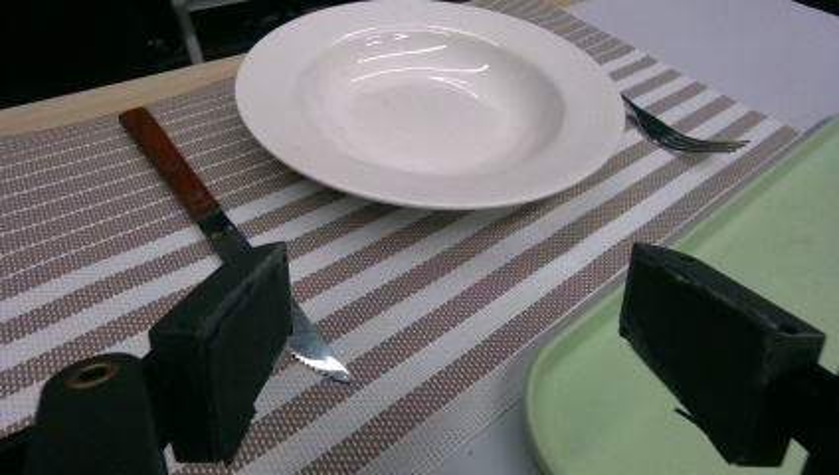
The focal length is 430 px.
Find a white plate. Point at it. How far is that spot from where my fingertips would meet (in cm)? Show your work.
Where the fingertips would meet: pixel (456, 266), depth ≈ 11.4 cm
White plate: pixel (426, 103), depth ≈ 26.9 cm
Forward = object depth - fingertip depth = 26.9 - 11.4 = 15.5 cm
Right of the fingertips ≈ -0.5 cm
Down from the fingertips ≈ -9.2 cm
Distance = sqrt(forward^2 + right^2 + down^2) = sqrt(15.5^2 + (-0.5)^2 + (-9.2)^2) = 18.0 cm
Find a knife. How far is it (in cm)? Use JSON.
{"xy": [309, 349], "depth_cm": 16.5}
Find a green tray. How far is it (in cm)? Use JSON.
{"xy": [606, 430], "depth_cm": 15.3}
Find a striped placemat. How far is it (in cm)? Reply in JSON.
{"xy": [436, 291], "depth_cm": 18.7}
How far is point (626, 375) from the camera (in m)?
0.17
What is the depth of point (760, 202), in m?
0.24
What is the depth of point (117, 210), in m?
0.20
